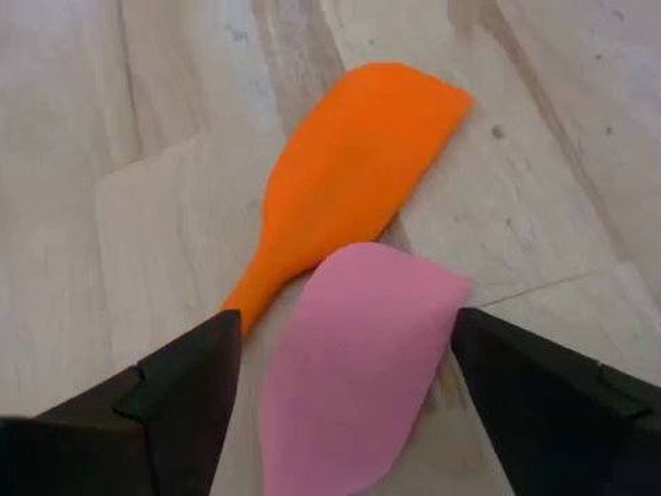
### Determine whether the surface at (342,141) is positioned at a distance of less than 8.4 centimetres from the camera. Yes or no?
No.

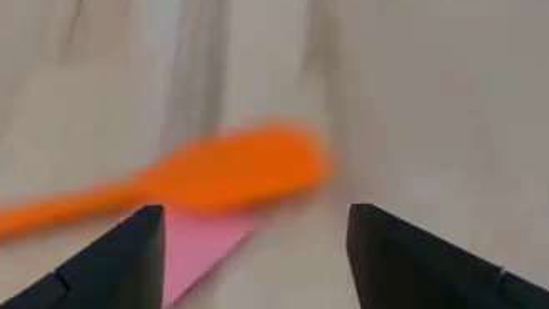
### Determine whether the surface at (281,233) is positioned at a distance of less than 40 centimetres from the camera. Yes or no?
Yes.

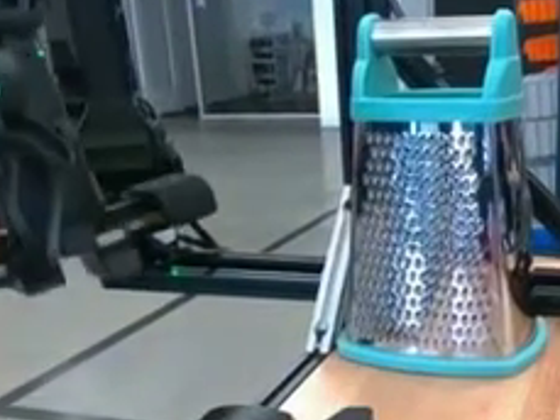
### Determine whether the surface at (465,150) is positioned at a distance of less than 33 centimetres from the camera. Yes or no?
No.

